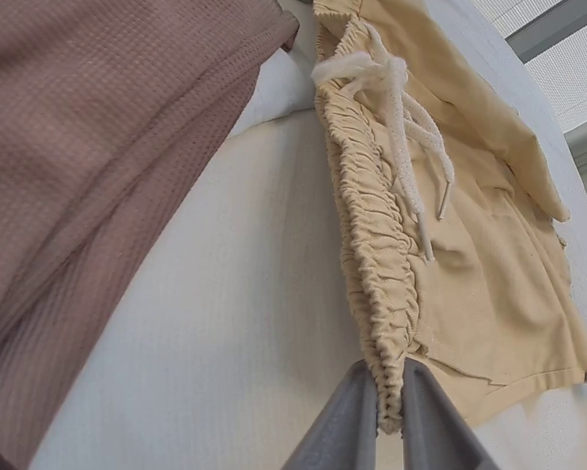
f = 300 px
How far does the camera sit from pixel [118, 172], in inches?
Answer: 4 in
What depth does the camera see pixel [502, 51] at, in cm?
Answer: 66 cm
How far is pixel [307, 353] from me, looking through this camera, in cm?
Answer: 12 cm
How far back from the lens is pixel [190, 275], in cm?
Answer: 11 cm
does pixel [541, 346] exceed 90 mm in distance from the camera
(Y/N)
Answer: Y
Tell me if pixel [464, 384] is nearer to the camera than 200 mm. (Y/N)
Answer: Y
